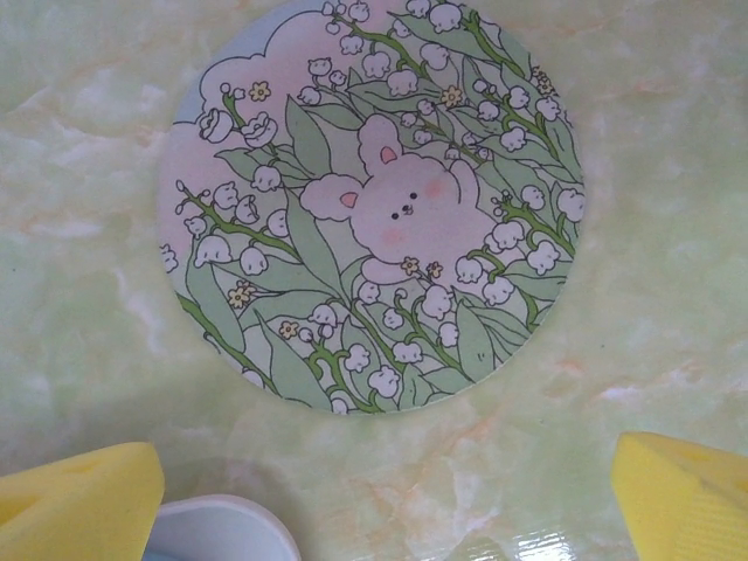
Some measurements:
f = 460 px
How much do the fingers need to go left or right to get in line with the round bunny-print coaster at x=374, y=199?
0.3 centimetres to the left
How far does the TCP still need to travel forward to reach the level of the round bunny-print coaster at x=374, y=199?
11.8 centimetres
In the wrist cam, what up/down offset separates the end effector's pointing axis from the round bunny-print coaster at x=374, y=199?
2.3 centimetres up
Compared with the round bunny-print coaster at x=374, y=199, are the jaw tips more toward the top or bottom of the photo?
bottom
